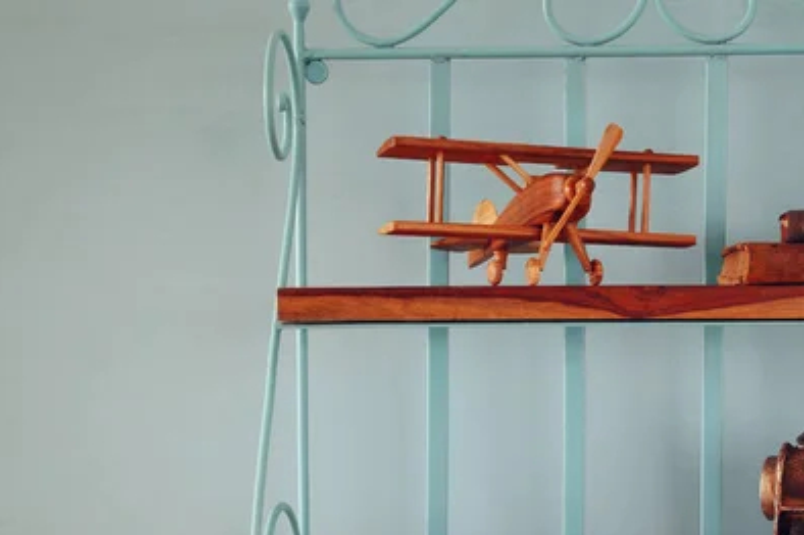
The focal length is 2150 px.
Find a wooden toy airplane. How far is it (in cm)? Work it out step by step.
Pixel: (537, 201)
Opposite edges: (386, 225), (696, 164)
Apparent size = sqrt((696 - 386)^2 + (225 - 164)^2) = 316 px
Actual size: about 19.3 cm
Depth = focal length * actual size / apparent size = 2150 * 19.3 / 316 = 131.3 cm
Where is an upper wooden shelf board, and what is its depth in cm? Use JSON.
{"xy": [658, 301], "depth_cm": 127.0}
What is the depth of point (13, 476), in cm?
147.3
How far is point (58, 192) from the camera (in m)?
1.464
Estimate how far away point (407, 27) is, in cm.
146.1
